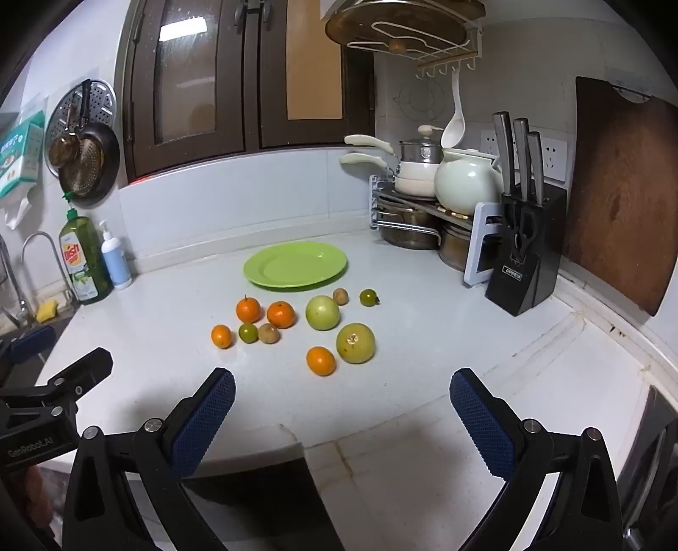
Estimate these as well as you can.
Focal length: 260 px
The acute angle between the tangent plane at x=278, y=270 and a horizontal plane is 3 deg.
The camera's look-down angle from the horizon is 28 deg.
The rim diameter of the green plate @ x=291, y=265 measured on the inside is 7.5 inches.
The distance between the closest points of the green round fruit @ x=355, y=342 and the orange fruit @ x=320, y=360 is 0.4 inches.
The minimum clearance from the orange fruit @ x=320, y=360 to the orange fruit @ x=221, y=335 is 4.5 inches.
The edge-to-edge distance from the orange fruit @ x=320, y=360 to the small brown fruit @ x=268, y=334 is 2.6 inches.
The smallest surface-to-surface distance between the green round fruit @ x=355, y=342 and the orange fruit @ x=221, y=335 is 5.8 inches.
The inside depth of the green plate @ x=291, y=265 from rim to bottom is 0.6 inches.
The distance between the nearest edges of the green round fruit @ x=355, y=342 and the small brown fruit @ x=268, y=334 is 3.5 inches.
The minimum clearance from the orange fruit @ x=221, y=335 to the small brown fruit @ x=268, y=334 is 1.6 inches.
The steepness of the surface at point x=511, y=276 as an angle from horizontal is 82 deg.
